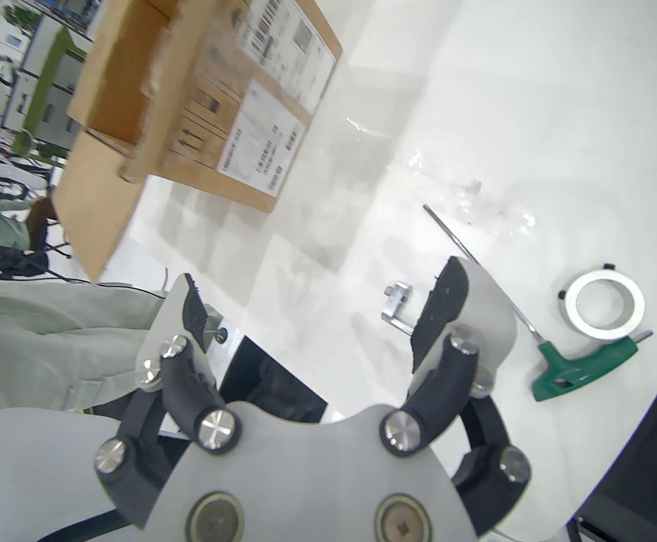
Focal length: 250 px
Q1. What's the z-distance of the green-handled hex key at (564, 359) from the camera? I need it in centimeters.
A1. Looks like 17.0 centimeters.

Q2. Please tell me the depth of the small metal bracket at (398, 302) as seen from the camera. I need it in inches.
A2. 9.8 inches, roughly.

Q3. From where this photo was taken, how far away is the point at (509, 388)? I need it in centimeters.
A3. 19.4 centimeters or so.

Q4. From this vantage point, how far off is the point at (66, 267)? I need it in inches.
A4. It's roughly 96.6 inches from the lens.

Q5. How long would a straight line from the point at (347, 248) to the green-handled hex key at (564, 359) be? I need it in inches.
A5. Close to 8.4 inches.

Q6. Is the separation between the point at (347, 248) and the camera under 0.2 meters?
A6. no

